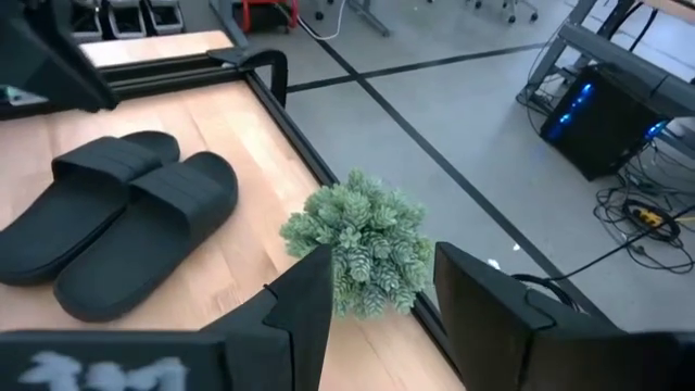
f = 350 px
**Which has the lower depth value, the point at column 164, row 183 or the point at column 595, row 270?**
The point at column 164, row 183.

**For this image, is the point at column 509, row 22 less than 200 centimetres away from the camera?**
No.

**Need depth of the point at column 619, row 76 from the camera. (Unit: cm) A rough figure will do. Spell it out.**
One hundred ninety-five centimetres.

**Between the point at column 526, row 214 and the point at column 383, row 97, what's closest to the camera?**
The point at column 526, row 214.

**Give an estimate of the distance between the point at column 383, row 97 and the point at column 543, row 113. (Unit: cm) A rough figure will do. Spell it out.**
One hundred twenty centimetres.

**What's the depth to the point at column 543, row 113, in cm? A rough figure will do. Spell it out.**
Two hundred fifty-two centimetres.

